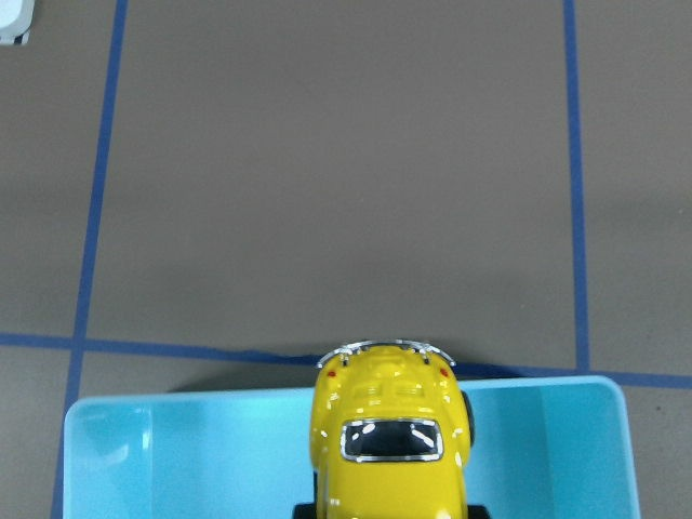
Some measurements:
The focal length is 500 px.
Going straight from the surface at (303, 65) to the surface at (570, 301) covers 11.8in.
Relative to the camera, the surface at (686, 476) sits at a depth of 14.7in.
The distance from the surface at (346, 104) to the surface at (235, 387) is 10.0in.
